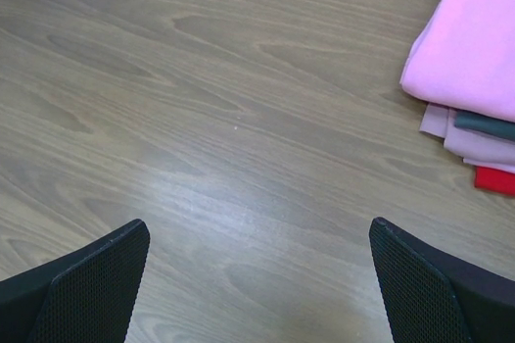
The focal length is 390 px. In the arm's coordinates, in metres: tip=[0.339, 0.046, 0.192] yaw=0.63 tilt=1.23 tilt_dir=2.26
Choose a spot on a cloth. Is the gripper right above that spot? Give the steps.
Cloth: pixel (496, 52)
Going straight down, the gripper lands at: (299, 276)
Offset right in the image ≈ 0.156 m
Offset up in the image ≈ 0.146 m
Image right, in the arm's axes = (cos(yaw), sin(yaw)) = (cos(0.63), sin(0.63)) = (0.808, 0.589)
Image up, in the arm's axes = (-sin(yaw), cos(yaw)) = (-0.589, 0.808)
Move = offset right * image right + offset up * image up = 0.156 * (0.808, 0.589) + 0.146 * (-0.589, 0.808) = (0.040, 0.210) m
Target = tip + move = (0.339, 0.046) + (0.040, 0.210) = (0.379, 0.256) m
Length of the move = sqrt(0.040^2 + 0.210^2) = 0.214 m
Lined up (within 0.02 m)? 0.214 >= 0.02, so no
